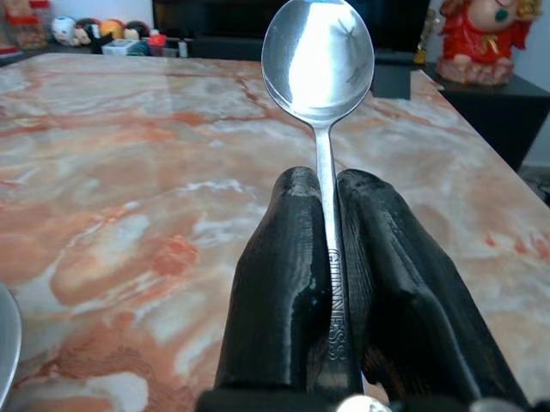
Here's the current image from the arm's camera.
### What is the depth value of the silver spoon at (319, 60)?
12.1 cm

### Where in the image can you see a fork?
not visible

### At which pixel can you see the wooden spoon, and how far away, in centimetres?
no wooden spoon visible

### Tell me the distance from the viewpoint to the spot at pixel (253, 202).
32.9 cm

